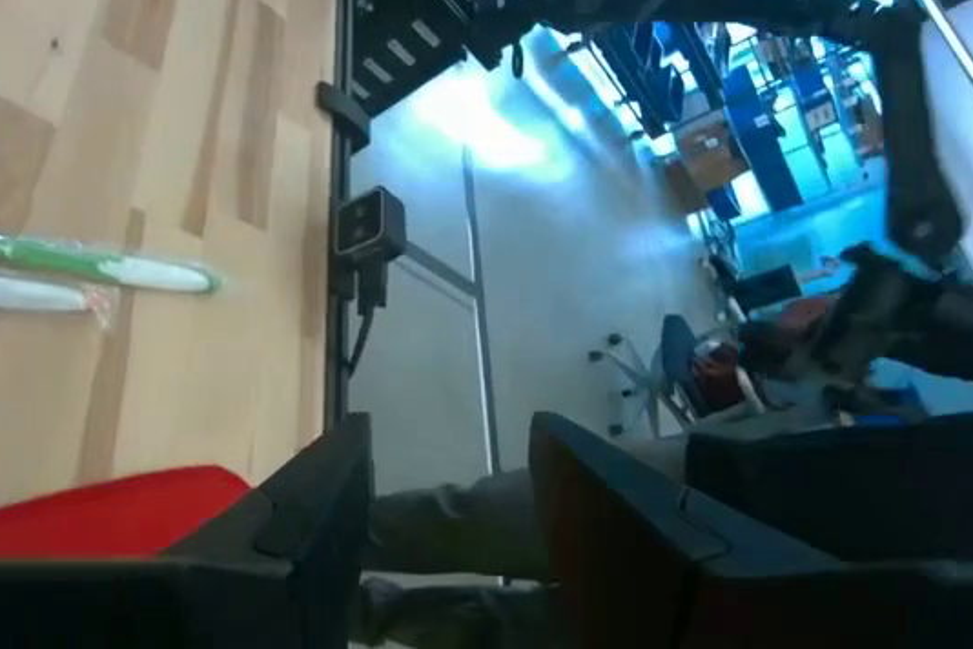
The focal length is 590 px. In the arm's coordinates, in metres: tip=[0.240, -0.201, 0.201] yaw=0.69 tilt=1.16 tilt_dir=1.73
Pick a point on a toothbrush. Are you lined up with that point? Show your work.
Toothbrush: pixel (24, 256)
Going straight down, the gripper lands at: (21, 569)
Error right in the picture ~ -0.043 m
Error up in the picture ~ 0.125 m
Picture right, in the arm's axes = (cos(yaw), sin(yaw)) = (cos(0.69), sin(0.69)) = (0.771, 0.637)
Picture up, in the arm's axes = (-sin(yaw), cos(yaw)) = (-0.637, 0.771)
Move = error right * picture right + error up * picture up = -0.043 * (0.771, 0.637) + 0.125 * (-0.637, 0.771) = (-0.113, 0.069) m
Target = tip + move = (0.240, -0.201) + (-0.113, 0.069) = (0.127, -0.132) m
Length of the move = sqrt((-0.113)**2 + 0.069**2) = 0.132 m
Lined up (within 0.02 m)? 0.132 >= 0.02, so no
